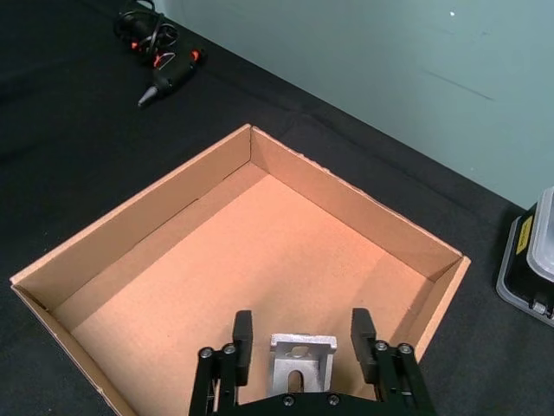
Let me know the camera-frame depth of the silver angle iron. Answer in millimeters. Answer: 202 mm
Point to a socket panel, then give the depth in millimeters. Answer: can't see any socket panel
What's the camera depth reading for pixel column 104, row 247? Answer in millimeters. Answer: 228 mm
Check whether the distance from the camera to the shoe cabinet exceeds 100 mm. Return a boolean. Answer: not visible
